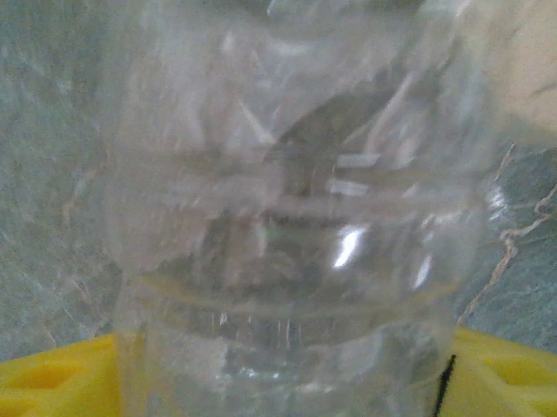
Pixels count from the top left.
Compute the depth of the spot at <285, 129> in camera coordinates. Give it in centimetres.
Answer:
8.9 centimetres
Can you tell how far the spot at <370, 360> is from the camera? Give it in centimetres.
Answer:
6.3 centimetres
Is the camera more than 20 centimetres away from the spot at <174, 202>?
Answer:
no
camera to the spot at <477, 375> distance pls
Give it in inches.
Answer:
2.4 inches
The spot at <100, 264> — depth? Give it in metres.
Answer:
0.112 metres
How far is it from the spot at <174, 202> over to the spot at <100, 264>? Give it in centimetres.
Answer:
4.0 centimetres
